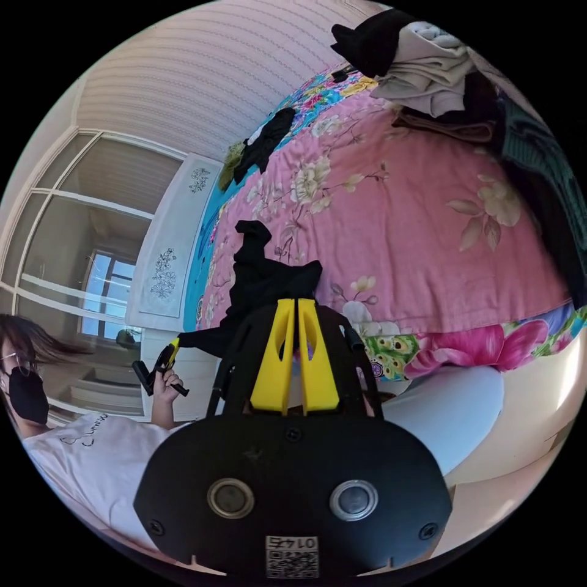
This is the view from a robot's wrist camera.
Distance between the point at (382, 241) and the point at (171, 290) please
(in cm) Roughly 155.9 cm.
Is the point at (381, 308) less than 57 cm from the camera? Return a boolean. True
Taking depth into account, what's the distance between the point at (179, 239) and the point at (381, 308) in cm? Around 172.5 cm, point to point.
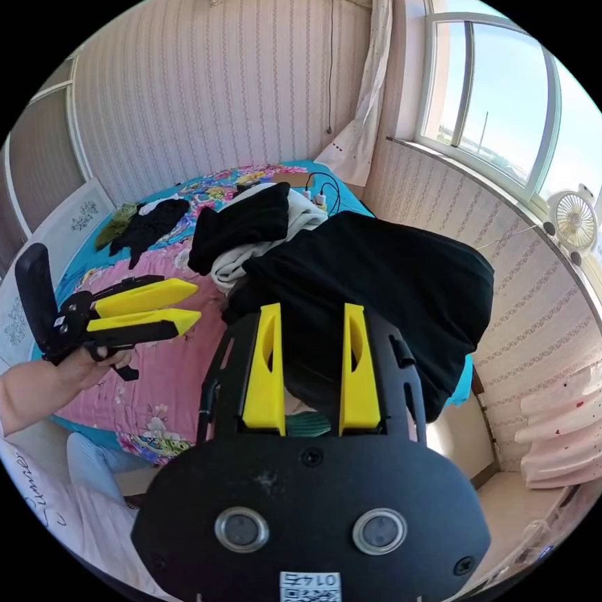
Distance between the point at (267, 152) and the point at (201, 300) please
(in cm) Roughly 165.8 cm.
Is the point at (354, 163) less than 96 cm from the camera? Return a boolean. False
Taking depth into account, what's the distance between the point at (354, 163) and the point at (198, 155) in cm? Around 151.9 cm, point to point.
